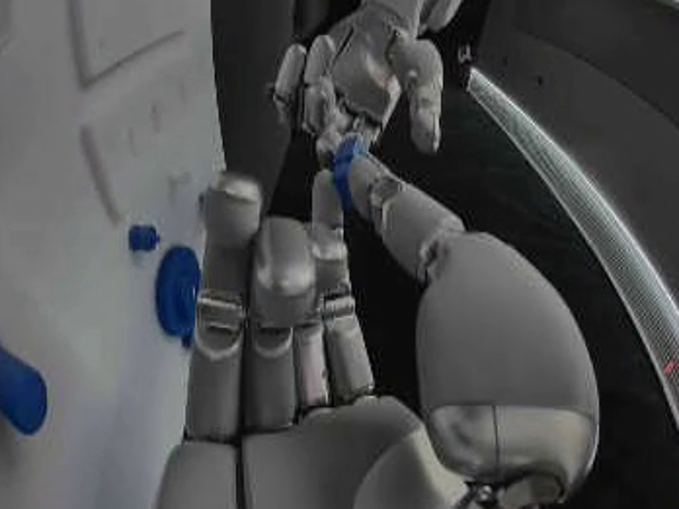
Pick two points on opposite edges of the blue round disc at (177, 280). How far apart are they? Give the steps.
Actual size ≈ 6.0 cm
Edge pixels: (170, 336), (182, 245)
Size in the image = sqrt((182 - 170)^2 + (336 - 245)^2) = 92 px
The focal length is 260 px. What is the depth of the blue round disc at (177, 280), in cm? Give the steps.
Depth = focal length * actual size / size in the image = 260 * 6.0 / 92 = 17.0 cm
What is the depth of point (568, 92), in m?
1.422
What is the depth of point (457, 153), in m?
1.642
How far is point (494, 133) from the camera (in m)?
2.048
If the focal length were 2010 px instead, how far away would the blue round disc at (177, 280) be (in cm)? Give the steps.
Depth = focal length * actual size / size in the image = 2010 * 6.0 / 92 = 131.1 cm
